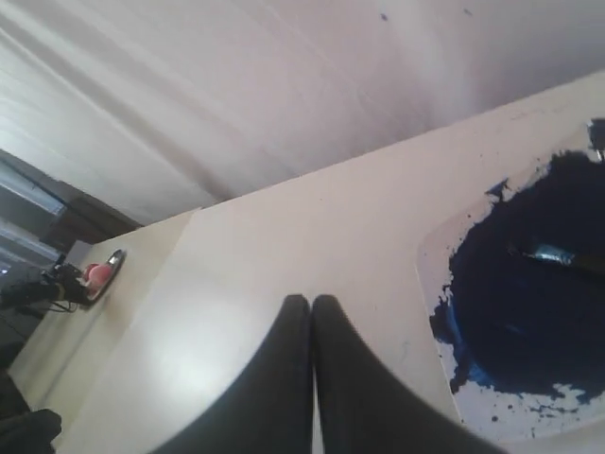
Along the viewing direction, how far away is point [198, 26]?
I'd estimate 842 millimeters.
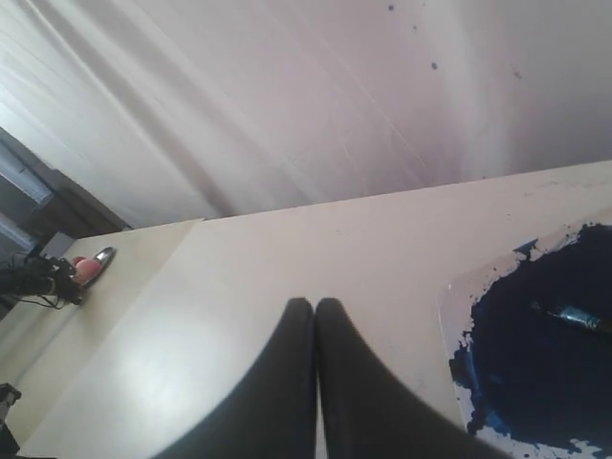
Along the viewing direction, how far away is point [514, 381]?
I'd estimate 454 millimeters.
